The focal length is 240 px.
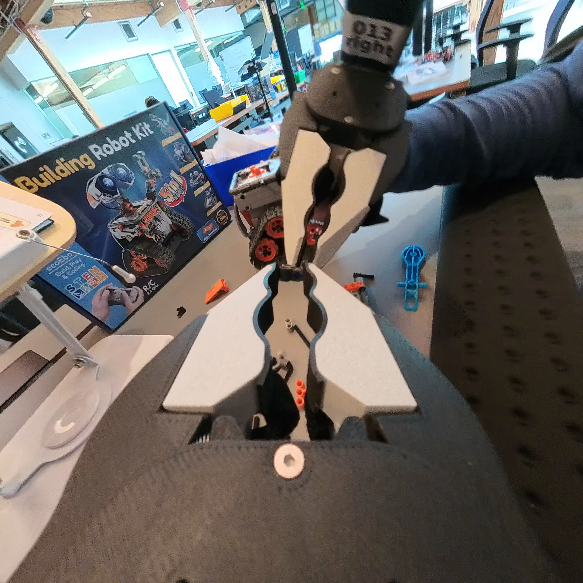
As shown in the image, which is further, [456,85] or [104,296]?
[456,85]

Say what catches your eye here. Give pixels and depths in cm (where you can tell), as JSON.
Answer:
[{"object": "grey table", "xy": [394, 220]}, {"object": "dark blue sleeve", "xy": [492, 126], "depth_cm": 25.1}, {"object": "tracked robot model", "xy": [261, 217], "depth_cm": 34.4}, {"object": "kit box", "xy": [126, 205], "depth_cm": 37.8}]

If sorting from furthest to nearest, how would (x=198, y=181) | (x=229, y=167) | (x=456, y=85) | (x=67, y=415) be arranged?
1. (x=456, y=85)
2. (x=229, y=167)
3. (x=198, y=181)
4. (x=67, y=415)

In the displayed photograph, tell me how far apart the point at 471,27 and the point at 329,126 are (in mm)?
7890

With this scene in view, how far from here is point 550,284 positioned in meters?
0.202

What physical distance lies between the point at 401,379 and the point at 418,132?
27.7 centimetres

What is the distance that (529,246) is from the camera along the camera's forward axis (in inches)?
9.22

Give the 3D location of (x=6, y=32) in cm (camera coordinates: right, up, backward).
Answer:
(-501.5, 456.6, -430.9)

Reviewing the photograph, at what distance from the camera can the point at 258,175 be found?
1.113ft

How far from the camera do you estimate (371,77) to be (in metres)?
0.174

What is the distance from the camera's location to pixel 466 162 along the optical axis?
269 millimetres

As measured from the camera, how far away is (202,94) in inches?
121.28

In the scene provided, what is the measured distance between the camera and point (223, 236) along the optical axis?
507mm

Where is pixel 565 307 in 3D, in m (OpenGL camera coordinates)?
(0.208, -0.012, -0.186)

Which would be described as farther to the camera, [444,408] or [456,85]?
[456,85]

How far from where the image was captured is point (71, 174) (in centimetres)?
32.4

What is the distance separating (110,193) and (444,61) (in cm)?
212.0

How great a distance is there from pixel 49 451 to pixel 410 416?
0.367 metres
